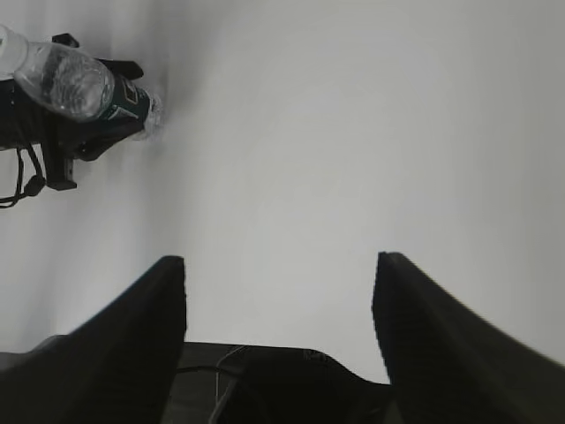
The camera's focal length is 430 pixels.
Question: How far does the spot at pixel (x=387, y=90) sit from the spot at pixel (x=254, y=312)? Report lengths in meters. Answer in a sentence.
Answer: The spot at pixel (x=254, y=312) and the spot at pixel (x=387, y=90) sit about 0.237 metres from each other.

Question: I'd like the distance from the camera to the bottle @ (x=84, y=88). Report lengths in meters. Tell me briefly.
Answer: The scene depth at the bottle @ (x=84, y=88) is 0.363 metres.

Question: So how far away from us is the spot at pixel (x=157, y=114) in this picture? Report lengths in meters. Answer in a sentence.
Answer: Looking through the camera, the spot at pixel (x=157, y=114) is about 0.458 metres away.

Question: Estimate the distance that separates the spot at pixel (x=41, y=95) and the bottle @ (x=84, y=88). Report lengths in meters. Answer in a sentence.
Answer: A string stretched from the spot at pixel (x=41, y=95) to the bottle @ (x=84, y=88) would measure 0.032 metres.

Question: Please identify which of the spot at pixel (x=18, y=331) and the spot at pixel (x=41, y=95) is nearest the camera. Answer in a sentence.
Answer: Weighing the spot at pixel (x=18, y=331) against the spot at pixel (x=41, y=95) for camera distance, the nearer is the spot at pixel (x=41, y=95).

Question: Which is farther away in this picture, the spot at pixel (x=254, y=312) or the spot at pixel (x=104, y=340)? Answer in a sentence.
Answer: Checking the spot at pixel (x=254, y=312) against the spot at pixel (x=104, y=340), the farther from the camera turns out to be the spot at pixel (x=254, y=312).

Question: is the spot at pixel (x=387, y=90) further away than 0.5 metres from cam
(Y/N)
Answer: N

